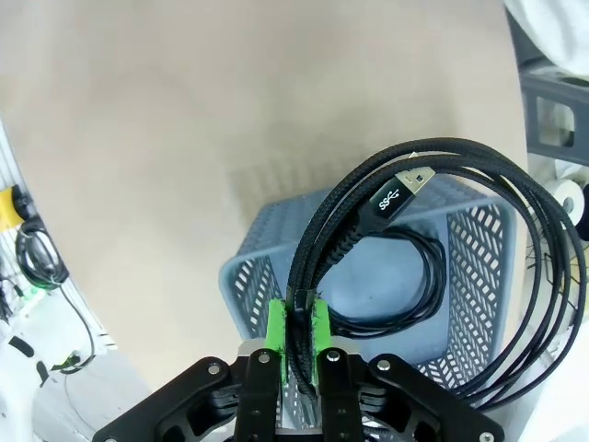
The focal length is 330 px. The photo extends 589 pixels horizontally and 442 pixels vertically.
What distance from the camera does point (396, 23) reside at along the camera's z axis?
10.31 inches

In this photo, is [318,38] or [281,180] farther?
[281,180]

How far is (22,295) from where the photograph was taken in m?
0.523

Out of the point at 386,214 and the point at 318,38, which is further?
the point at 318,38

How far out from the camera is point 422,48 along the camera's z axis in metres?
0.271

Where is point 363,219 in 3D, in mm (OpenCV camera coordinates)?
(27, -3, 128)

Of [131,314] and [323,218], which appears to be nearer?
[323,218]

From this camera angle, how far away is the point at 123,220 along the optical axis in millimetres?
350

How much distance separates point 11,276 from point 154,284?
1.595ft

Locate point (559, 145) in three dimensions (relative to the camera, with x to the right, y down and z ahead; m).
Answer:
(0.960, -0.296, 0.905)

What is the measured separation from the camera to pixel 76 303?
22.34 inches

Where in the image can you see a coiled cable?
[433,268]

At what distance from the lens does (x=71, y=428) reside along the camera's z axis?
211.7cm

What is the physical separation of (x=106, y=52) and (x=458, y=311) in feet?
1.600

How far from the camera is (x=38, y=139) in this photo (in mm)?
308

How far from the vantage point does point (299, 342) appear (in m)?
0.140

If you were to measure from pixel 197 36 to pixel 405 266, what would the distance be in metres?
0.327

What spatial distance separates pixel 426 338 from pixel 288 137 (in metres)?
0.315
